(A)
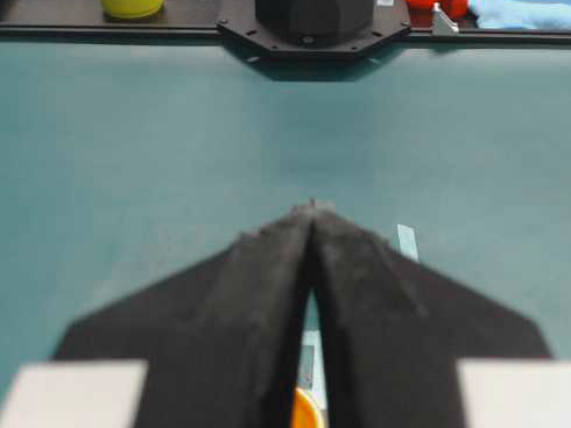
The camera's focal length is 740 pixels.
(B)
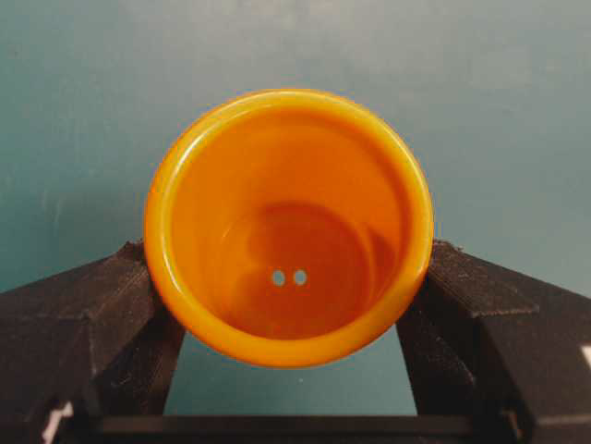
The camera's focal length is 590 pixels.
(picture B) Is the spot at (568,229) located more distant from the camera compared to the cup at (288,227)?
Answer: Yes
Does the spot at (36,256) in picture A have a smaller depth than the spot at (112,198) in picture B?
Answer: No
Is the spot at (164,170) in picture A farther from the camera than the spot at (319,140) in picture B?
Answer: Yes
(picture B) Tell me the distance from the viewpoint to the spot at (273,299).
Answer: 15.3 cm
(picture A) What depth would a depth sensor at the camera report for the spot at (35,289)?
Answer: 47.1 cm
